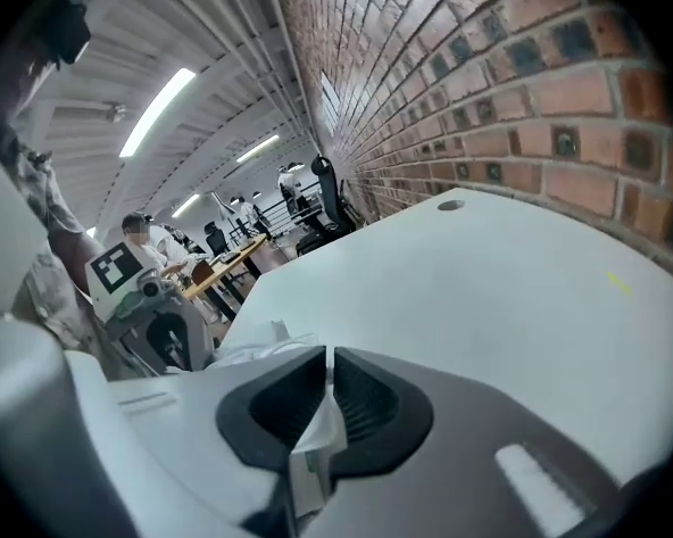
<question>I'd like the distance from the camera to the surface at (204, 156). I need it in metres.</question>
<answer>2.811 m</answer>
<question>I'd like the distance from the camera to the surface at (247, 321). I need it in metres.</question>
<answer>0.299 m</answer>
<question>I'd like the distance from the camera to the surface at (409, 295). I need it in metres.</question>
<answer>0.186 m</answer>
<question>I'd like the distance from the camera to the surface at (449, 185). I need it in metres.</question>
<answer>0.391 m</answer>
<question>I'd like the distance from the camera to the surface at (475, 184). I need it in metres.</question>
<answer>0.295 m</answer>
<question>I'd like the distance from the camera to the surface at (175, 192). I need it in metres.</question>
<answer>3.181 m</answer>
